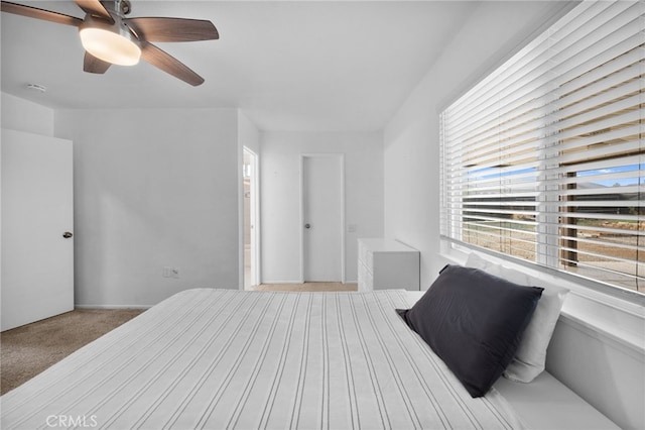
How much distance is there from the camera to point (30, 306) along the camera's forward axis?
3.17m

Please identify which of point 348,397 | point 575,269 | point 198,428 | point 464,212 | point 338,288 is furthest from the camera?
point 338,288

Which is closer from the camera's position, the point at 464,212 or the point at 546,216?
the point at 546,216

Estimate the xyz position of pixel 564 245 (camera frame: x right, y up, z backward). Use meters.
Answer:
(1.05, -0.13, -1.27)

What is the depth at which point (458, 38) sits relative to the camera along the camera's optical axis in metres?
2.05

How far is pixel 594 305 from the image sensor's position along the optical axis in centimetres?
104

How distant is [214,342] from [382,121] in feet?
12.2

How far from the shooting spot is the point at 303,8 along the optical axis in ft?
5.86

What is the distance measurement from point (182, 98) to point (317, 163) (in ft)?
7.12

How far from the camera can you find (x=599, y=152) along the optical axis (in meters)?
1.04

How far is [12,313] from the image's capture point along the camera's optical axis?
3.02 meters

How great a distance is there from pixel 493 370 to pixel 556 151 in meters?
0.94

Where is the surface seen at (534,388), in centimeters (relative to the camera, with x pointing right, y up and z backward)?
(72, -59, -100)

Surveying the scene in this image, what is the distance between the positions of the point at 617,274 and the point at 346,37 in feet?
6.54

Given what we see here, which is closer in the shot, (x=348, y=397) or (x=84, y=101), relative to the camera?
(x=348, y=397)

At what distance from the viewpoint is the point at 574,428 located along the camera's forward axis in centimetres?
81

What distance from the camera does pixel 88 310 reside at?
3615 mm

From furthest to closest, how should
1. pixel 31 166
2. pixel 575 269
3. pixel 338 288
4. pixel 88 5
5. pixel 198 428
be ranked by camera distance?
1. pixel 338 288
2. pixel 31 166
3. pixel 88 5
4. pixel 575 269
5. pixel 198 428

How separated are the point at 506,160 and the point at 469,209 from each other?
473mm

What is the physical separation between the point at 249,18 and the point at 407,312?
80.1 inches

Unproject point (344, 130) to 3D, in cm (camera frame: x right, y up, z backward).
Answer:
(35, 134, -469)

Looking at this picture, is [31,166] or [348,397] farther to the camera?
[31,166]

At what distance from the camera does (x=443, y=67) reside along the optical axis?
230cm
